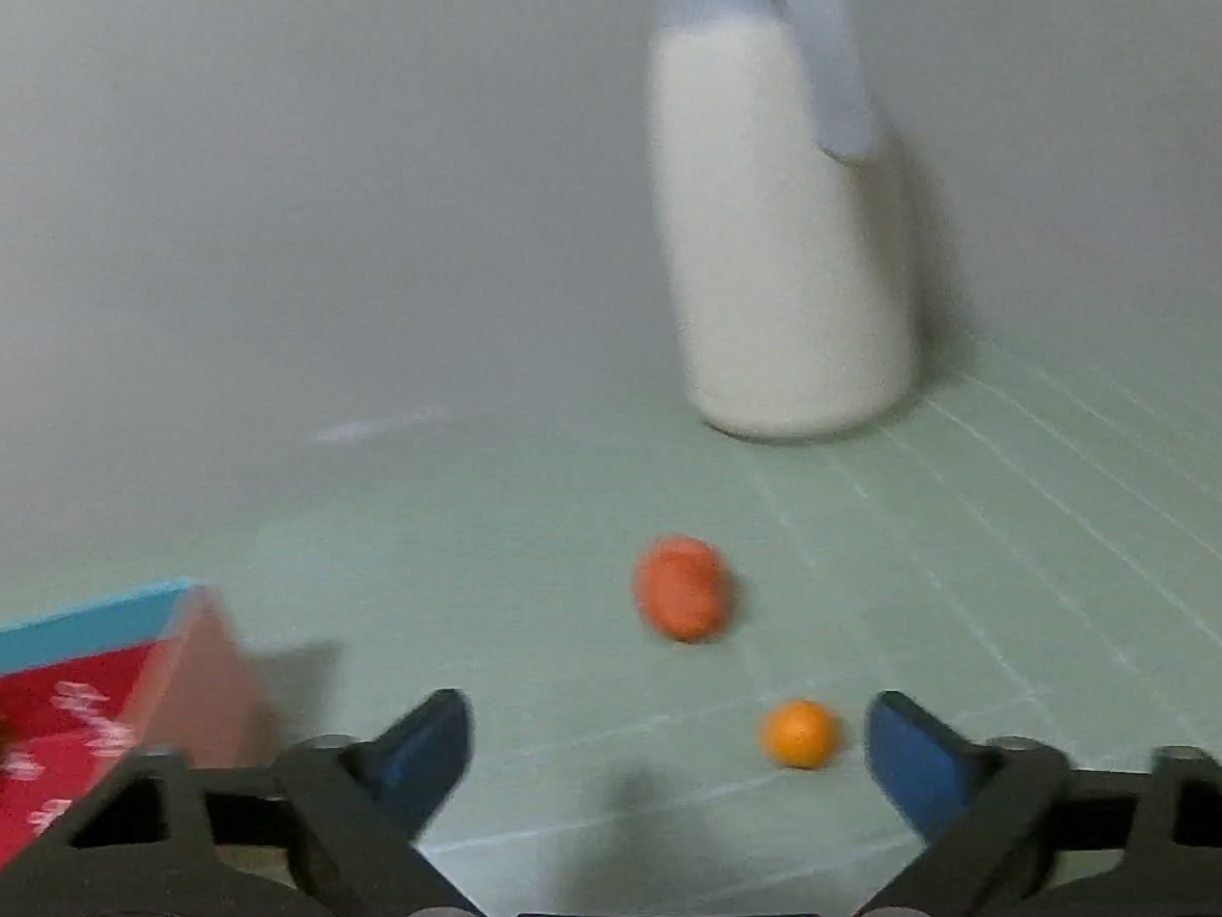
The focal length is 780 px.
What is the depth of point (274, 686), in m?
0.276
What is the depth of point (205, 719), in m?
0.214
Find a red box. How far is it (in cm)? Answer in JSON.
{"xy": [50, 711], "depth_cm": 24.7}
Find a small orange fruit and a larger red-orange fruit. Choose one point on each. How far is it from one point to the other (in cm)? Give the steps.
Small orange fruit: pixel (801, 735), depth ≈ 19.9 cm
Larger red-orange fruit: pixel (682, 587), depth ≈ 25.7 cm
Gap in the image plane ≈ 4.6 cm
Depth gap = 25.7 − 19.9 = 5.8 cm
Total distance = √(gap in the image plane² + depth gap²) = √(4.6² + 5.8²) = 7.4 cm
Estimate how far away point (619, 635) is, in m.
0.275
